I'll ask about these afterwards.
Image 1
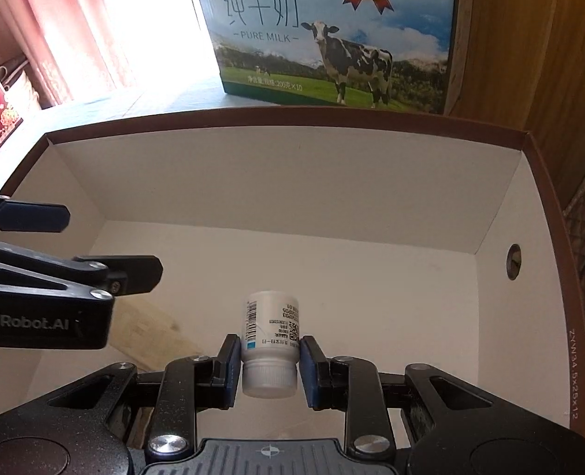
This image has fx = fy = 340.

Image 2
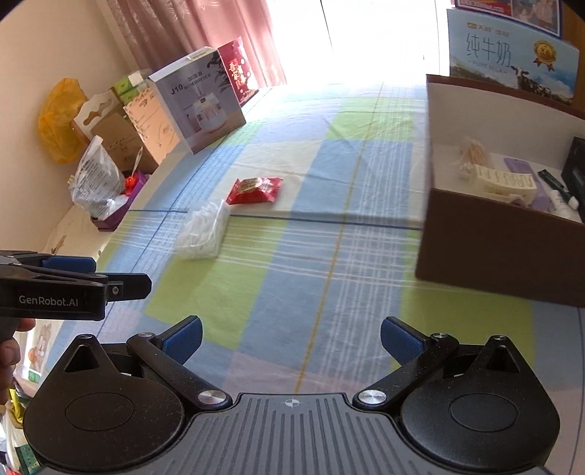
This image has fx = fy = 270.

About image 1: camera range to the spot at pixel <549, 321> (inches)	4.6
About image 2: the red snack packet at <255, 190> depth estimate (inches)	14.2
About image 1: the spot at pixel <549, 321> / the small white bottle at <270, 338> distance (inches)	4.8
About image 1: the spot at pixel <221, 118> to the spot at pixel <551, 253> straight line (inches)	7.5
